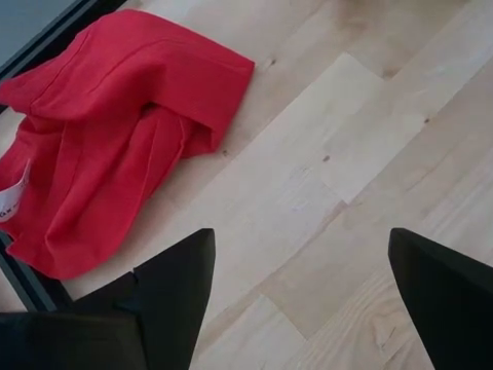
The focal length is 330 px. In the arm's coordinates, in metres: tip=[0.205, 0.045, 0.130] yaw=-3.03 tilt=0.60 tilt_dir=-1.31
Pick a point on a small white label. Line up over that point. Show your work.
Small white label: pixel (10, 195)
Spot straight below the gripper: (309, 261)
Gap right in the picture ≈ -0.233 m
Gap up in the picture ≈ 0.051 m
Picture right, in the arm's axes = (cos(yaw), sin(yaw)) = (cos(-3.03), sin(-3.03)) = (-0.994, -0.111)
Picture up, in the arm's axes = (-sin(yaw), cos(yaw)) = (0.111, -0.994)
Move = gap right * picture right + gap up * picture up = -0.233 * (-0.994, -0.111) + 0.051 * (0.111, -0.994) = (0.237, -0.025) m
New position = tip + move = (0.205, 0.045) + (0.237, -0.025) = (0.442, 0.020) m
Length of the move = sqrt(0.237^2 + (-0.025)^2) = 0.238 m
Lined up before the move (within 0.02 m)? 0.238 >= 0.02, so no
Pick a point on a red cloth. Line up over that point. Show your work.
Red cloth: pixel (98, 134)
Spot straight below the gripper: (309, 261)
Gap right in the picture ≈ -0.165 m
Gap up in the picture ≈ 0.100 m
Picture right, in the arm's axes = (cos(yaw), sin(yaw)) = (cos(-3.03), sin(-3.03)) = (-0.994, -0.111)
Picture up, in the arm's axes = (-sin(yaw), cos(yaw)) = (0.111, -0.994)
Move = gap right * picture right + gap up * picture up = -0.165 * (-0.994, -0.111) + 0.100 * (0.111, -0.994) = (0.175, -0.081) m
New position = tip + move = (0.205, 0.045) + (0.175, -0.081) = (0.380, -0.036) m
Length of the move = sqrt(0.175^2 + (-0.081)^2) = 0.193 m
Lined up before the move (within 0.02 m)? 0.193 >= 0.02, so no
